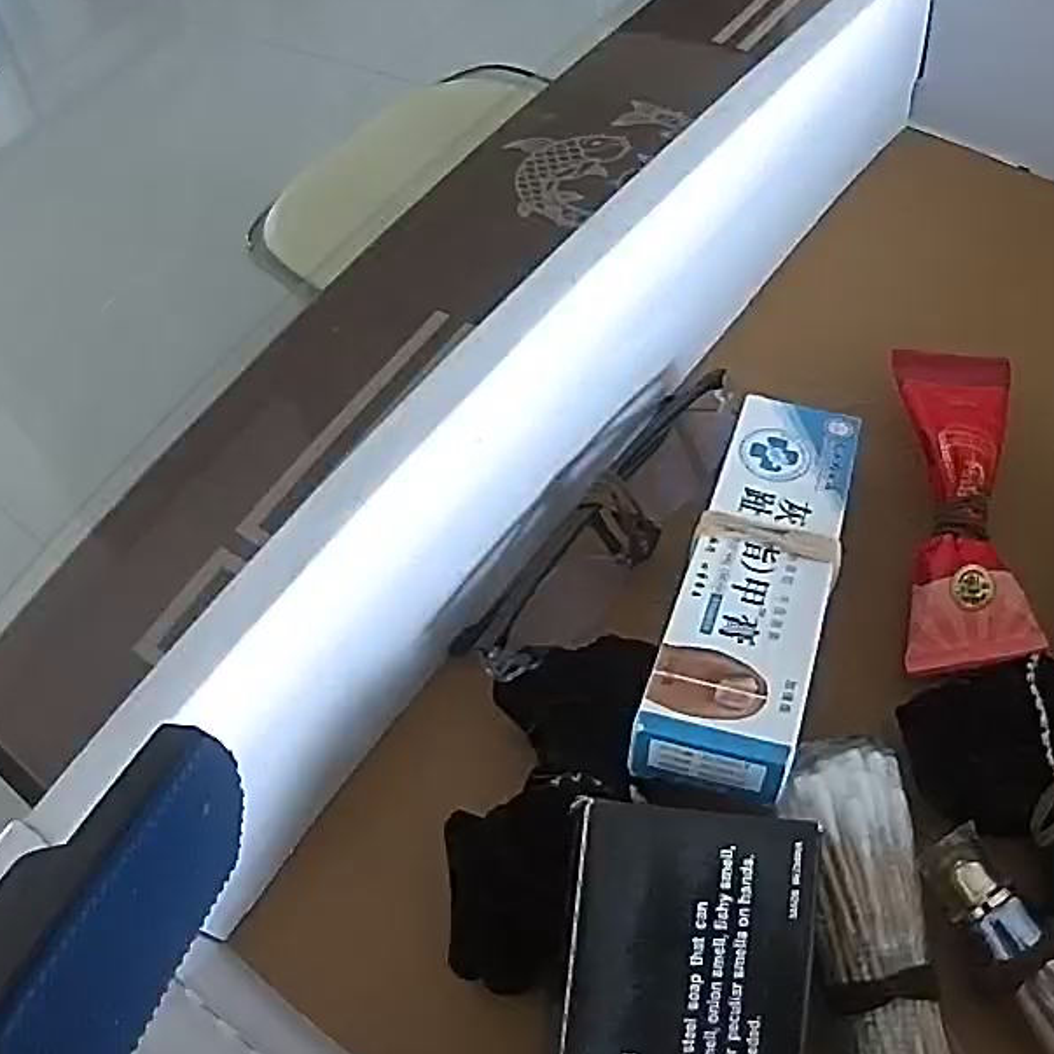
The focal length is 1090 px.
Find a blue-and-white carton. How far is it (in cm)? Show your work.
Position in the image: (752, 598)
Endpoints: (678, 587), (825, 621)
Apparent size = √((825 - 678)² + (621 - 587)²) = 151 px
Real size ≈ 4.0 cm
Depth = focal length × real size / apparent size = 1090 × 4.0 / 151 = 28.9 cm
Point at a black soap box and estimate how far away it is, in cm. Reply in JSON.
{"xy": [682, 1009], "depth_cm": 21.4}
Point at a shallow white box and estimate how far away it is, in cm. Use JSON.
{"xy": [691, 205], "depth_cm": 32.4}
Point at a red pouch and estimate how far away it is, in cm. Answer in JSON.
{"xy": [953, 520], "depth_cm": 32.3}
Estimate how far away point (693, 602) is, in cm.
28.4
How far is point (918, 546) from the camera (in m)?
0.33
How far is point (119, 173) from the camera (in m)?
1.42
